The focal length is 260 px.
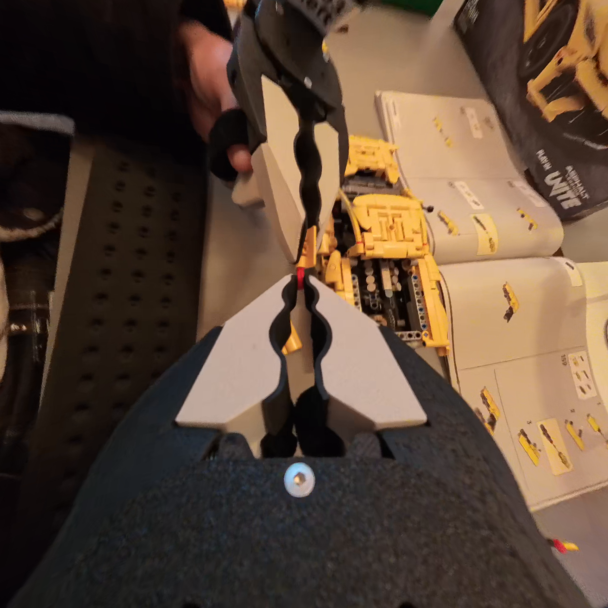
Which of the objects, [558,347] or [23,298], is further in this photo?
[558,347]

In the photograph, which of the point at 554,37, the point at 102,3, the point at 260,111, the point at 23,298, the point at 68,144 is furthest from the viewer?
the point at 554,37

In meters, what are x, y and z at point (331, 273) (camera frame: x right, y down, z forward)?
(0.025, -0.028, 0.234)

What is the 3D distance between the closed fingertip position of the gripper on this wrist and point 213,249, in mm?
152

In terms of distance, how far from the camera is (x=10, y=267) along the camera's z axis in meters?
0.239

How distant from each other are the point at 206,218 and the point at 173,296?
0.096 metres

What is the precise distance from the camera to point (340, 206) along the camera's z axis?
10.20 inches

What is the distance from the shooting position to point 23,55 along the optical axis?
212 millimetres

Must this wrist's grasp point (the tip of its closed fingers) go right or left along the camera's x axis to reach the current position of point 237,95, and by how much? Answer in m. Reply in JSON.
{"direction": "left", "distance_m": 0.035}

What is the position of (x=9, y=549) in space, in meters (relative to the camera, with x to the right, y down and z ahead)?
(-0.188, 0.157, 0.163)

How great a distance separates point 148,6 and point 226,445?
278 mm

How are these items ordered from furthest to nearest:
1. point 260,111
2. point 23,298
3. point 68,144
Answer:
point 68,144 > point 23,298 > point 260,111

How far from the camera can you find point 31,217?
0.252 m

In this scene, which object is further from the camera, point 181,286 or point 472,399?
point 472,399

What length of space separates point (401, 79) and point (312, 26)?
0.939 ft

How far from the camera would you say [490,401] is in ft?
0.911

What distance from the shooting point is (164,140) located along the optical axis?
25.8 cm

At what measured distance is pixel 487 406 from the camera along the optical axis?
0.276 m

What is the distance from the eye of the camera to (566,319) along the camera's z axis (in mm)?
302

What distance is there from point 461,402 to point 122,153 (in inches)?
12.78

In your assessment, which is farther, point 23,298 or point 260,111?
point 23,298

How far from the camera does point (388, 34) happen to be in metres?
0.395

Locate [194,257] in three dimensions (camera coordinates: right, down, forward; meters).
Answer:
(-0.106, -0.044, 0.246)

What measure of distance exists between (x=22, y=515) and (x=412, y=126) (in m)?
0.542

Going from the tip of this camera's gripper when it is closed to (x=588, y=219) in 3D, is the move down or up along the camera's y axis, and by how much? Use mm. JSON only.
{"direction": "up", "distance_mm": 110}

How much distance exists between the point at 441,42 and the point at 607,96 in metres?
0.256

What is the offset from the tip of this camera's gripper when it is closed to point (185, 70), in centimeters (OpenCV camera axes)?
(-9.3, -17.0, 5.1)
